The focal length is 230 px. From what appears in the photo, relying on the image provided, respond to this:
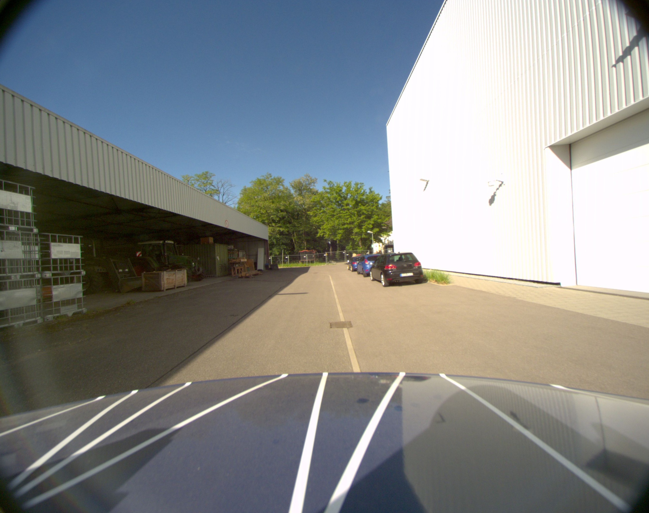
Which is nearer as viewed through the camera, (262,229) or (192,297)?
(192,297)

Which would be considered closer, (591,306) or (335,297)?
(591,306)

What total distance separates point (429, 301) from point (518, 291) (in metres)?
3.01

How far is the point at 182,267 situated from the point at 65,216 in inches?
297

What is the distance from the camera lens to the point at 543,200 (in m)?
7.27

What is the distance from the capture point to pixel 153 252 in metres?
14.9

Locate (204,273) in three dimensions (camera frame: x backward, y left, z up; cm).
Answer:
(-1654, 869, -123)

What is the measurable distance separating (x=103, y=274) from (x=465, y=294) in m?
16.6

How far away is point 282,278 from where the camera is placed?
57.4 feet

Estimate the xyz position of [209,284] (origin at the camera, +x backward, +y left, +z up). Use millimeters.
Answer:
(-15112, 7650, -1842)

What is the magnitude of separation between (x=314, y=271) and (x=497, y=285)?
18.6 meters

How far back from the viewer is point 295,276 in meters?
18.4

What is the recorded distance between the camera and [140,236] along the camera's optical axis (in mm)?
23237

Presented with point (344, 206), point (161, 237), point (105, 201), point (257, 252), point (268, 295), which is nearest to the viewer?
point (268, 295)

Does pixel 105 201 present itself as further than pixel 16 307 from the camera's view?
Yes

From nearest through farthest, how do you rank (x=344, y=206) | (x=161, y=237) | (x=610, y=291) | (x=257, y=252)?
1. (x=610, y=291)
2. (x=161, y=237)
3. (x=257, y=252)
4. (x=344, y=206)

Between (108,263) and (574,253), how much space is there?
1925 cm

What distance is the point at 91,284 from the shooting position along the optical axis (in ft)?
36.0

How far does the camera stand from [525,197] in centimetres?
787

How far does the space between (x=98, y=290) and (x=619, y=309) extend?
61.4 feet

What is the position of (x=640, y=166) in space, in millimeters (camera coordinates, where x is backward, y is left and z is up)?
(-5491, -7613, 2177)

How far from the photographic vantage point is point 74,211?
535 inches

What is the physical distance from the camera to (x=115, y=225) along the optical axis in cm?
1793
